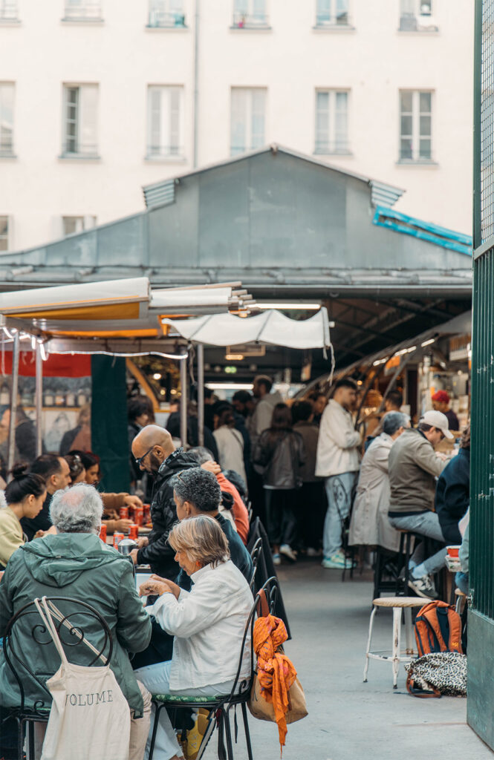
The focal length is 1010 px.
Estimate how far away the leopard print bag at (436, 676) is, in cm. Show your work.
Opposite edges: (407, 674), (467, 674)
Real size ≈ 37.8 cm
Apparent size = 467 - 407 = 60 px
Distance = focal length * real size / apparent size = 1010 * 37.8 / 60 = 636.3 cm
